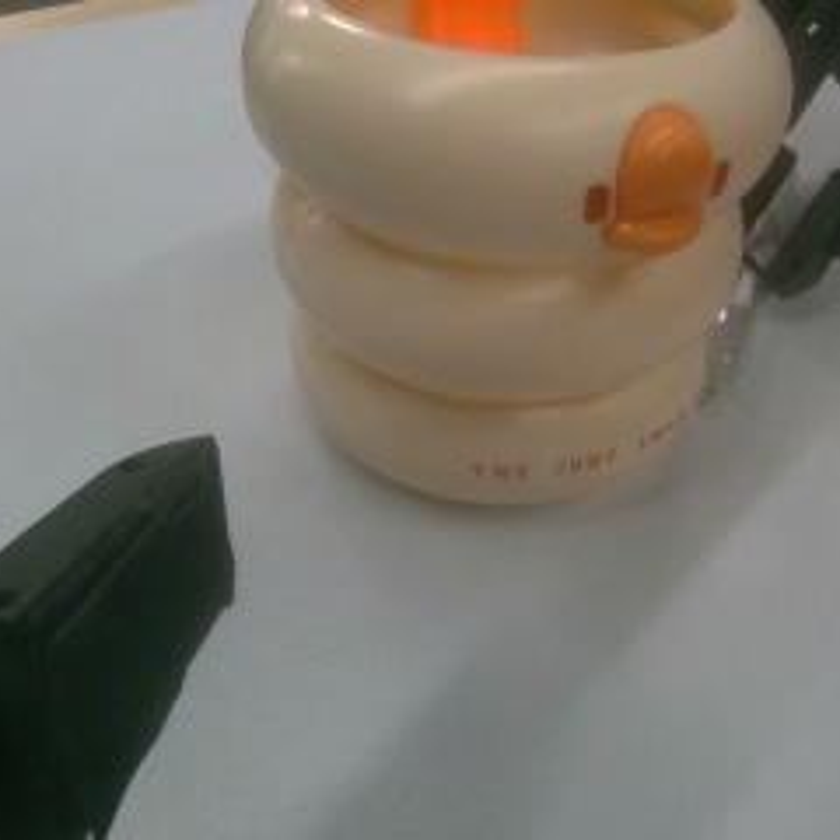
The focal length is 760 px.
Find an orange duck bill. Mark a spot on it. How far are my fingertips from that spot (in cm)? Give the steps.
Where the fingertips would meet: pixel (555, 471), depth ≈ 11.4 cm
Orange duck bill: pixel (659, 176), depth ≈ 11.4 cm
Forward = object depth − fingertip depth = 11.4 − 11.4 = 0.0 cm
Right of the fingertips ≈ 1.6 cm
Down from the fingertips ≈ -4.4 cm
Total distance = √(forward² + right² + down²) = √(0.0² + 1.6² + (-4.4)²) = 4.7 cm
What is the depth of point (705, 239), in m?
0.144
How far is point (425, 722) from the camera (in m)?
0.146
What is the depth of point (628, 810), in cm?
13.6
